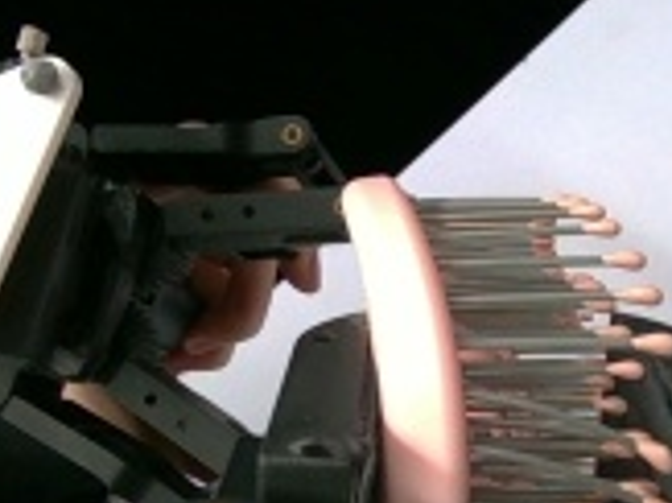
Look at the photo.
The distance from the camera to the bristles at <558, 443> comes out to 8.8 centimeters.
In this photo, of the surface at <303, 434> and the surface at <303, 84>, the more distant one is the surface at <303, 84>.
The 3D distance between the surface at <175, 228> and the bristles at <558, 443> comes to 15.2 centimeters.
In this image, the depth of the surface at <566, 76> is roughly 56.3 centimeters.
